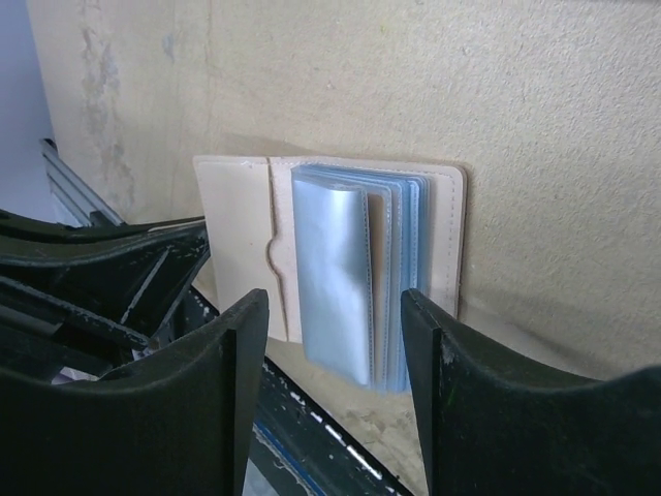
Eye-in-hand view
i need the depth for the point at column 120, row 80 About 329 mm.
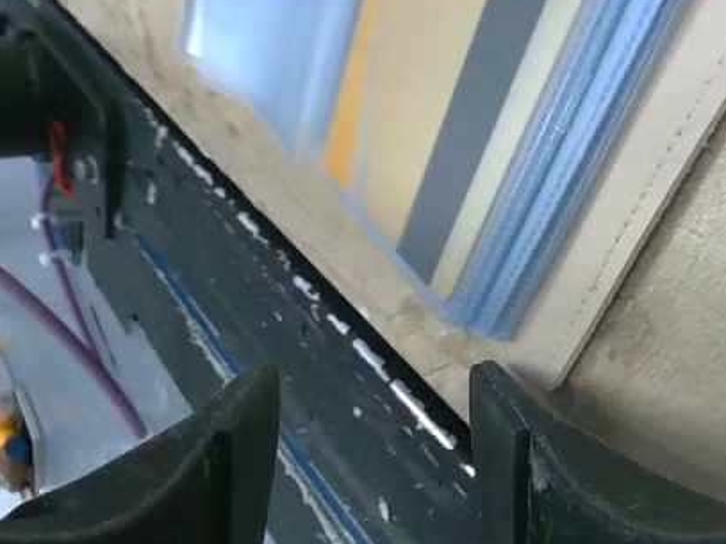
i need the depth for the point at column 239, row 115 About 236 mm.
